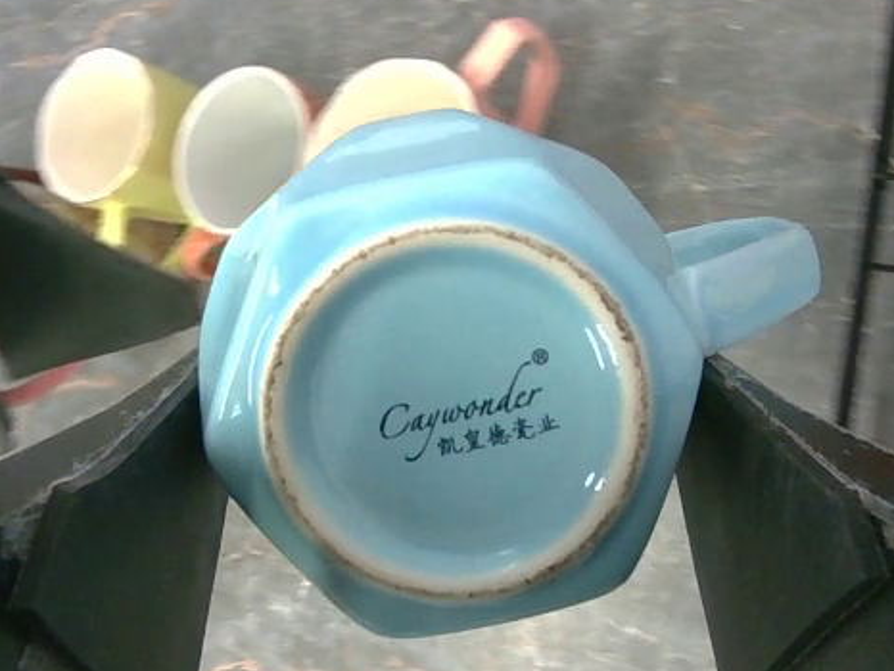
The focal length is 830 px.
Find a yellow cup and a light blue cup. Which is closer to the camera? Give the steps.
Yellow cup: pixel (114, 108), depth ~ 44.0 cm
Light blue cup: pixel (463, 321), depth ~ 10.0 cm
Compare the depths: 10.0 < 44.0
Closer to the camera: light blue cup
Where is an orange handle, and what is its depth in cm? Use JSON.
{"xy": [515, 33], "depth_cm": 33.9}
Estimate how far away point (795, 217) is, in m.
0.372
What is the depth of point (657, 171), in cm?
40.4
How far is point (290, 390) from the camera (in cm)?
9.8
